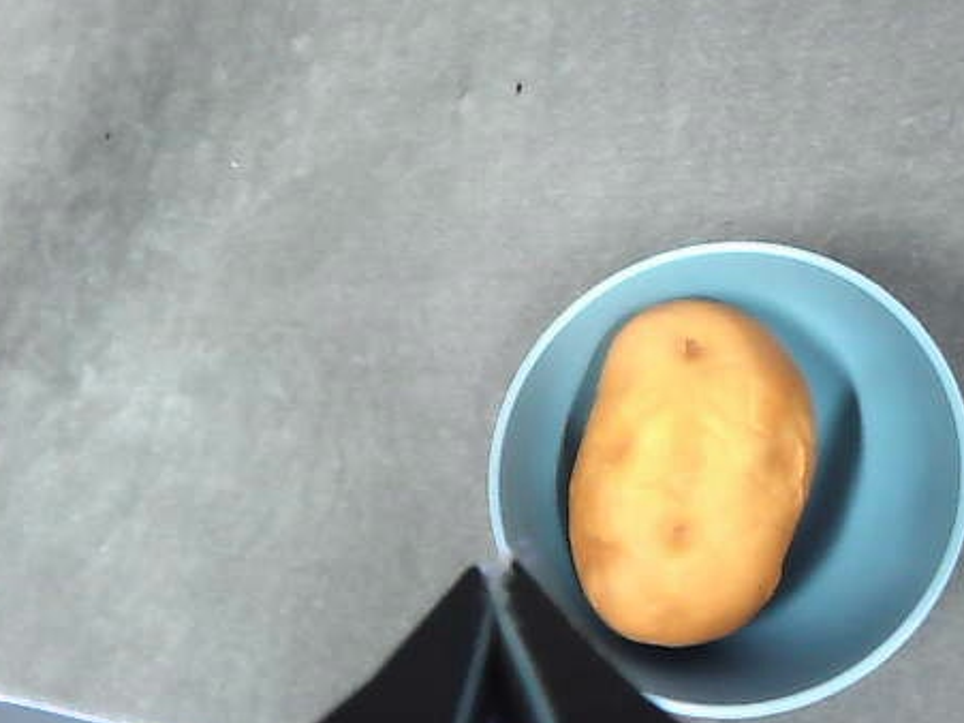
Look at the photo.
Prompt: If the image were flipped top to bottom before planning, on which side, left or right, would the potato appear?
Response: right

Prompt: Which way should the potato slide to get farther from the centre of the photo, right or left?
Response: right

